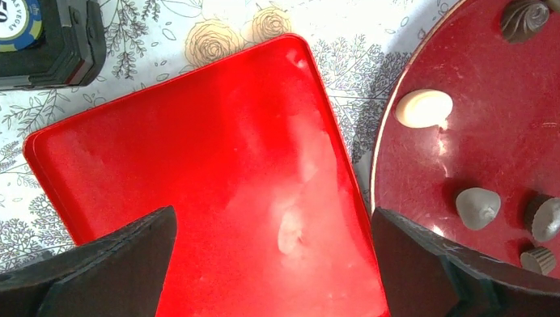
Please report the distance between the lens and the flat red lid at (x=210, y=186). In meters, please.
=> The camera is 0.251 m from the flat red lid at (x=210, y=186).
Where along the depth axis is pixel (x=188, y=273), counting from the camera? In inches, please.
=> About 10.3 in.
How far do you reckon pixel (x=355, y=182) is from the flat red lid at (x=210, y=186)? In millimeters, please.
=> About 106 mm apart.
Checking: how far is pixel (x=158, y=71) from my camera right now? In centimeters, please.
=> Close to 23.4 cm.
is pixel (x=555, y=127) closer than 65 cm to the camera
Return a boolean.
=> True
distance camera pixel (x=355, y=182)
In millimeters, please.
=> 252 mm from the camera.
